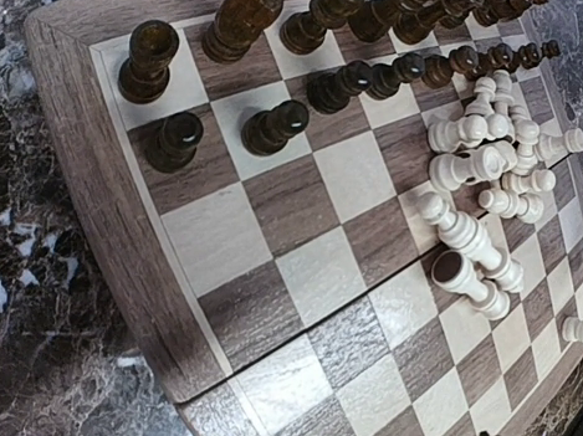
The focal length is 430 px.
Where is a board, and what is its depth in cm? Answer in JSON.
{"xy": [267, 278], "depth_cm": 14.6}
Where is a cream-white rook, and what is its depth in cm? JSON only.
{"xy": [460, 231], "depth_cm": 17.7}
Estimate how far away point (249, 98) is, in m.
0.144
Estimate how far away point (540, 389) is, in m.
0.243
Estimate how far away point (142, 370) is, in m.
0.143
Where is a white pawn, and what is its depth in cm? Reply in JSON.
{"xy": [453, 268], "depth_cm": 17.8}
